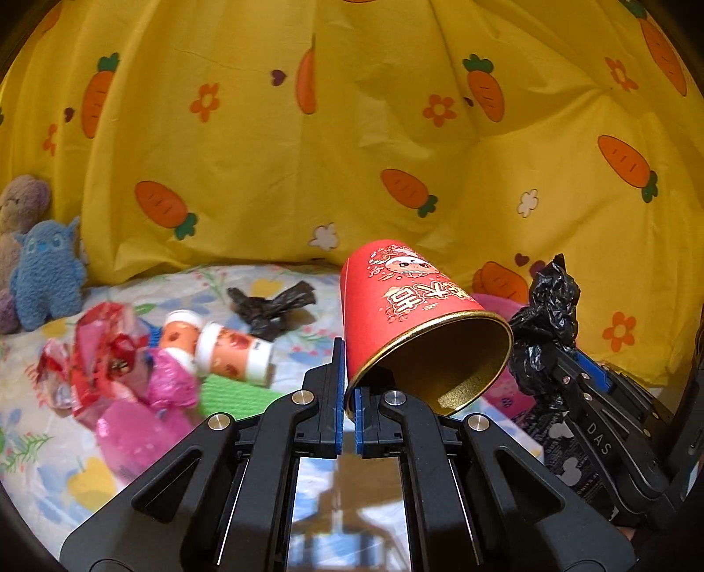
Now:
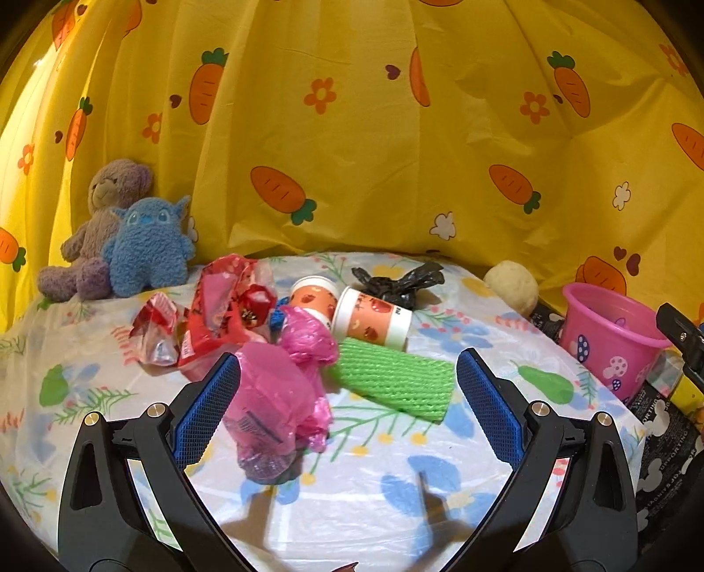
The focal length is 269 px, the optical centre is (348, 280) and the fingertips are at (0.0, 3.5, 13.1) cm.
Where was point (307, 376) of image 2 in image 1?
[169, 424]
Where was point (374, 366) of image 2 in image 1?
[232, 406]
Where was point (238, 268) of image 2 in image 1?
[109, 313]
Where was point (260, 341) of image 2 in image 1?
[125, 396]
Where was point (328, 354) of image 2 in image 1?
[187, 399]
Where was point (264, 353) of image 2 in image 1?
[122, 413]
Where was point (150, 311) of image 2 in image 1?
[46, 359]
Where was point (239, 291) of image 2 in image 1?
[110, 338]
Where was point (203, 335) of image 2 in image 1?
[85, 390]
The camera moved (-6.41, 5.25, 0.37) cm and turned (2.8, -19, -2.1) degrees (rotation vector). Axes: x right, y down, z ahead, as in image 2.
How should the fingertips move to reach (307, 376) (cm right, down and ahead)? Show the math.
Match in image 1: (169, 424)
Lens distortion: too large to triangulate
Depth ≈ 22.0 cm
Right of the camera ≈ -3.6 cm
Down from the camera ≈ 8.3 cm
Offset = (right, down, depth) − fingertips = (-3.6, 8.3, 22.0) − (0.0, 3.5, 13.1) = (-3.6, 4.8, 8.9) cm
Is that point where the fingertips would close? no
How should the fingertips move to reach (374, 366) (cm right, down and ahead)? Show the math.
Match in image 1: (232, 406)
Lens distortion: too large to triangulate
Depth ≈ 24.5 cm
Right of the camera ≈ 2.4 cm
Down from the camera ≈ 8.1 cm
Offset = (right, down, depth) − fingertips = (2.4, 8.1, 24.5) − (0.0, 3.5, 13.1) = (2.4, 4.6, 11.4) cm
Is that point where the fingertips would close? no
